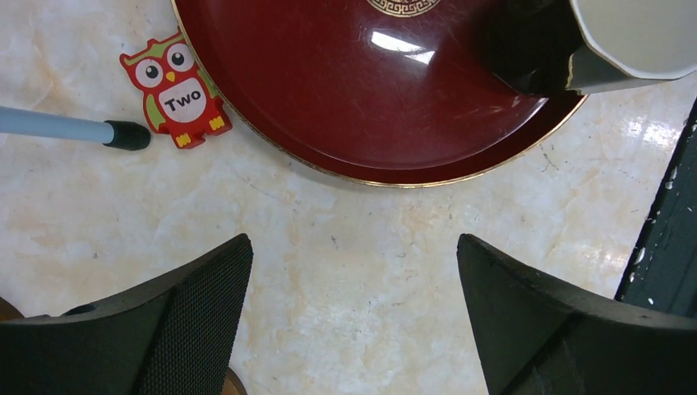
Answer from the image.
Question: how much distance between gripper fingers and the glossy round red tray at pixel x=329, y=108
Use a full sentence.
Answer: The glossy round red tray at pixel x=329, y=108 is located 5.2 in from the end effector's fingertips.

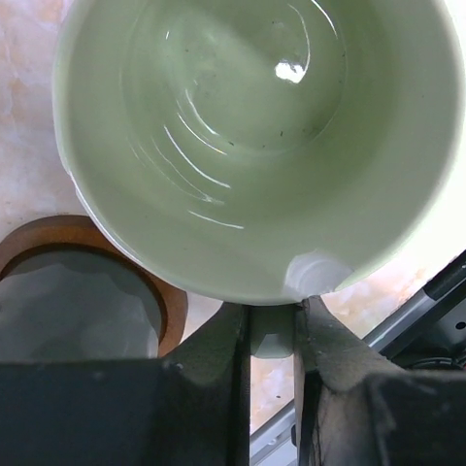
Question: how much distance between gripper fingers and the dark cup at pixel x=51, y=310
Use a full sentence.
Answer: The dark cup at pixel x=51, y=310 is located 3.7 in from the end effector's fingertips.

